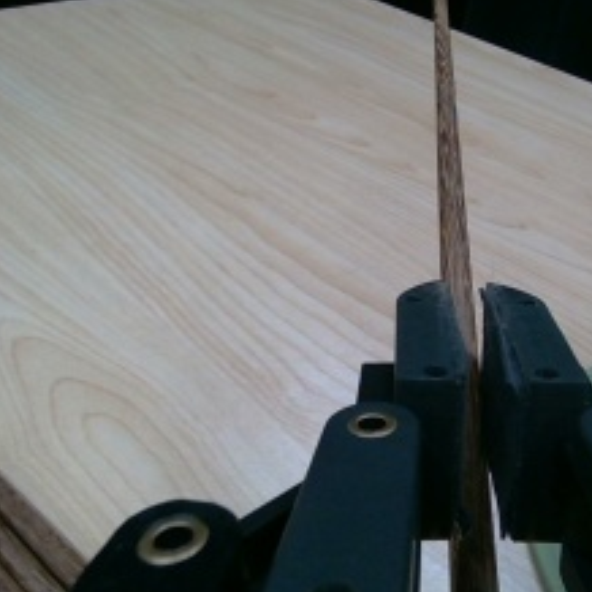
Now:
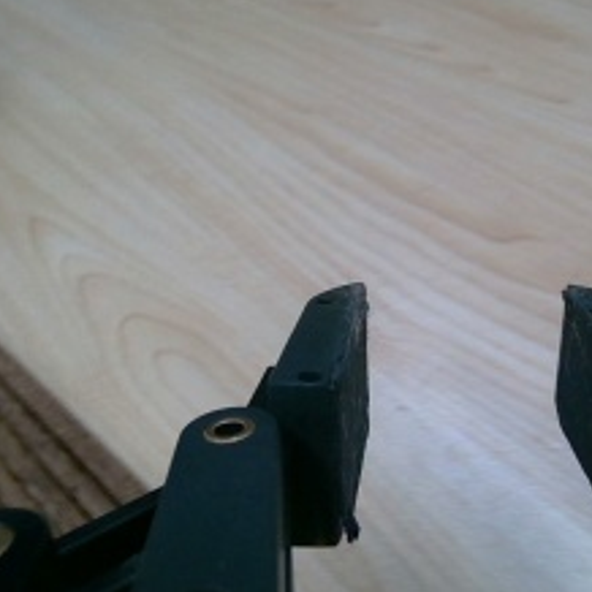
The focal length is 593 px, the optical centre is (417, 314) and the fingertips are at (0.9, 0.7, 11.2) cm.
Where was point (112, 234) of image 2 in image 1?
[49, 300]
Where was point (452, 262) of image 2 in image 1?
[364, 342]
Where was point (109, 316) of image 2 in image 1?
[41, 378]
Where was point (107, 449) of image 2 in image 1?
[31, 506]
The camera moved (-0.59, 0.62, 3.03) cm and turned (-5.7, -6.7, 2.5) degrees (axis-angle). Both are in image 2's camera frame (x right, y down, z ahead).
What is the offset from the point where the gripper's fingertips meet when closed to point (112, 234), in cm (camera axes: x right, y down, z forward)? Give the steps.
In image 1: (49, 300)
Lens distortion: small, but the point shifts too little to triangulate reliably
Estimated depth ≈ 22.8 cm
Right of the camera = (x − centre x) × depth / focal length = (112 − 417) × 22.8 / 593 = -11.7 cm
Down from the camera = (y − centre y) × depth / focal length = (234 − 314) × 22.8 / 593 = -3.1 cm
Offset = (right, down, depth) − fingertips = (-11.7, -3.1, 22.8) − (0.9, 0.7, 11.2) = (-12.6, -3.8, 11.6) cm
Between the fingers? no
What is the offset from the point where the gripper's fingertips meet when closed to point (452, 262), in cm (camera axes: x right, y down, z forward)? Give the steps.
In image 1: (364, 342)
Lens distortion: small
Without the rotation = (364, 342) rotated by (5.7, 6.7, -2.5) degrees = (434, 284)
Shift in y = 284 − 262 = 22 px
Pixels from centre = 284 − 314 = -30 px
Depth = (focal length × move down − pixels from centre × move ahead) / shift = (593 × 0.62 − (-30) × 3.03) / 22 = (367.66 − (-90.9)) / 22 = 458.56 / 22 = 20.8 cm
Right of the camera = (x − centre x) × depth / focal length = (452 − 417) × 20.8 / 593 = 1.2 cm
Down from the camera = (y − centre y) × depth / focal length = (262 − 314) × 20.8 / 593 = -1.8 cm
Offset = (right, down, depth) − fingertips = (1.2, -1.8, 20.8) − (0.9, 0.7, 11.2) = (0.3, -2.5, 9.6) cm
Between the fingers? no
